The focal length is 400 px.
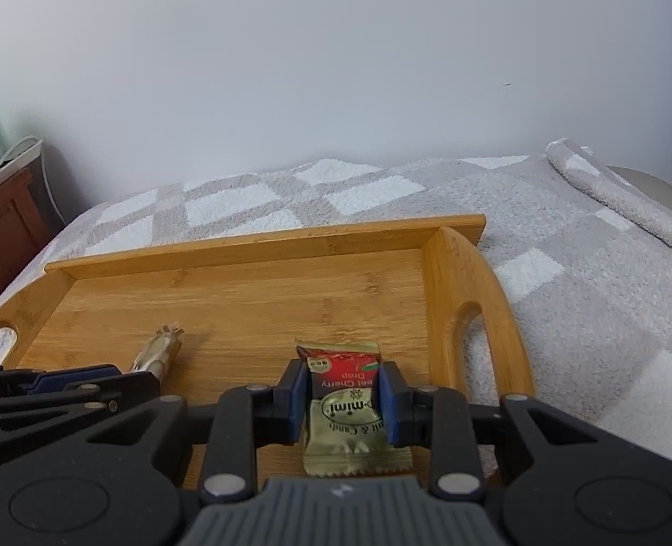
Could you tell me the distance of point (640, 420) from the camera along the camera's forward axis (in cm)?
13.7

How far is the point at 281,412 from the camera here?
97mm

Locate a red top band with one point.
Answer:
[348, 415]

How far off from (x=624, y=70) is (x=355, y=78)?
325 mm

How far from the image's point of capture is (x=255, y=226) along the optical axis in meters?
0.349

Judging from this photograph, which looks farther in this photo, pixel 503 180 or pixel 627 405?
pixel 503 180

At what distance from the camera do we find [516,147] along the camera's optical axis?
433 millimetres

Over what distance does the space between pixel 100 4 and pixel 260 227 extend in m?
0.412

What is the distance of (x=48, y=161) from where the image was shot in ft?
1.834

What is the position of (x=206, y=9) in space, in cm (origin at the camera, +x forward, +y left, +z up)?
(38.5, 15.6, 31.2)

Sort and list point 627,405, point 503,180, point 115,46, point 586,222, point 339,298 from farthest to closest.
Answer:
point 115,46 → point 503,180 → point 586,222 → point 339,298 → point 627,405

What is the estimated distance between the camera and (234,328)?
0.739 feet

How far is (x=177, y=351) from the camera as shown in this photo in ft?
0.680

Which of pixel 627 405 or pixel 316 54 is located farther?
pixel 316 54

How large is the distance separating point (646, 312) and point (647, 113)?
34.1 centimetres

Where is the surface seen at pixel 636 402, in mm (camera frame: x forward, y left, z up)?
(145, -144, -62)

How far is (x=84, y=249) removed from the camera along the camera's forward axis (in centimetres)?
39.0

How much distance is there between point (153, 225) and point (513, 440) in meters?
0.402
